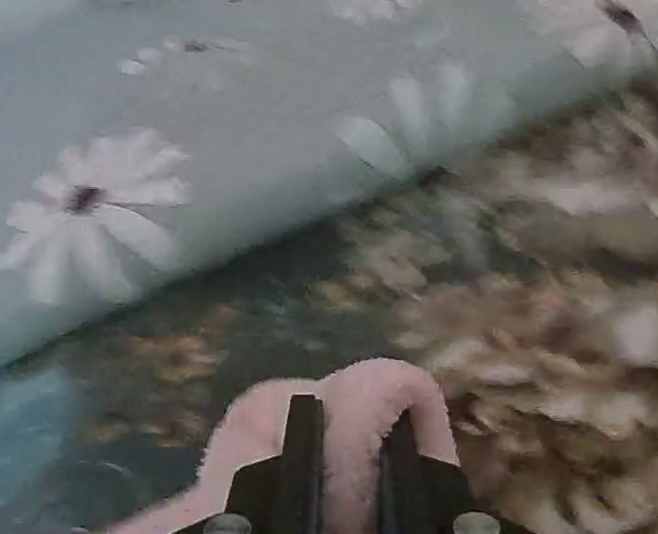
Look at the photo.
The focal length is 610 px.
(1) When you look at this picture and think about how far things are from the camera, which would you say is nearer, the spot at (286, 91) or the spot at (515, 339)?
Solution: The spot at (515, 339)
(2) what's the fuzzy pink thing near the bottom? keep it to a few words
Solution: a piece of plush cloth
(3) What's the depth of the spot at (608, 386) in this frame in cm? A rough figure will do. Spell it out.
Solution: Twenty-seven centimetres
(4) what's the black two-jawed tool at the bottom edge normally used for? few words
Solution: gripping and holding objects
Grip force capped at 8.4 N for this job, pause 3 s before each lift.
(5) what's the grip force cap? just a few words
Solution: 8.4 N
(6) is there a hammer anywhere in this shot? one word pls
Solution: No
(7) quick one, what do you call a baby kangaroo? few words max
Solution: a joey
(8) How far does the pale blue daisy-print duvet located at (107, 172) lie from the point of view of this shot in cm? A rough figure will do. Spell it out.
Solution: Forty-eight centimetres
